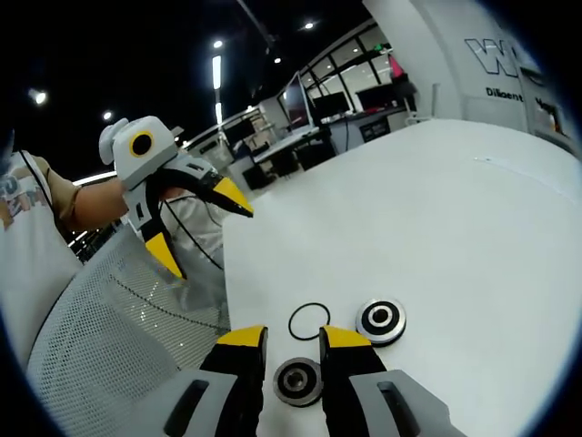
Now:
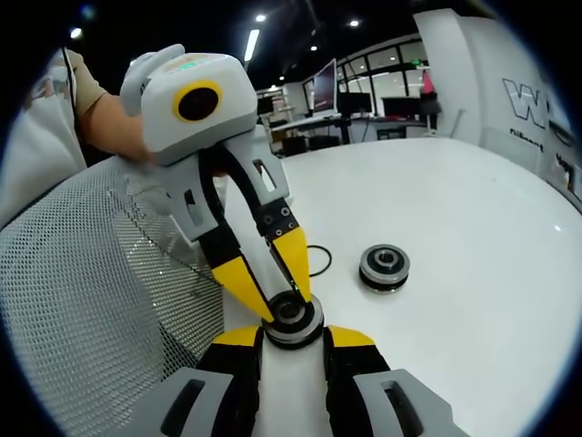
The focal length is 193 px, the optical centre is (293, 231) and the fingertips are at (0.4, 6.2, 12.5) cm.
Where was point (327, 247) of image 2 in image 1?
[324, 302]
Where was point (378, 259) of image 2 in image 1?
[372, 319]
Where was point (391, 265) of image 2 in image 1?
[386, 323]
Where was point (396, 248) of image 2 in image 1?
[390, 301]
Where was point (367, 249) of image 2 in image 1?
[361, 307]
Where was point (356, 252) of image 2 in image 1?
[353, 302]
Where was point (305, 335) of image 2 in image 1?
[311, 399]
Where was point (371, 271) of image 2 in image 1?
[367, 334]
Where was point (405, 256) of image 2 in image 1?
[400, 308]
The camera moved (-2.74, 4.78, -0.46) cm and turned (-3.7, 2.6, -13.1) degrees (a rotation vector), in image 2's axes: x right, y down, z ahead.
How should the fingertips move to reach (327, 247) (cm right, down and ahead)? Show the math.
Match in image 1: (324, 302)
Lens distortion: too large to triangulate
Estimated depth ≈ 19.5 cm
Right of the camera = (x - centre x) * depth / focal length = (327 - 293) * 19.5 / 193 = 3.4 cm
Down from the camera = (y - centre y) * depth / focal length = (247 - 231) * 19.5 / 193 = 1.6 cm
Offset = (right, down, depth) - fingertips = (3.4, 1.6, 19.5) - (0.4, 6.2, 12.5) = (3.0, -4.6, 7.0) cm
Would closing now pinch that exact spot? no
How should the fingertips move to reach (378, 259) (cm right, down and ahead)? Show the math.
Match in image 1: (372, 319)
Lens distortion: too large to triangulate
Estimated depth ≈ 14.0 cm
Right of the camera ≈ 6.7 cm
Down from the camera ≈ 2.2 cm
Offset = (right, down, depth) - fingertips = (6.7, 2.2, 14.0) - (0.4, 6.2, 12.5) = (6.3, -4.0, 1.5) cm
Would closing now pinch that exact spot? no
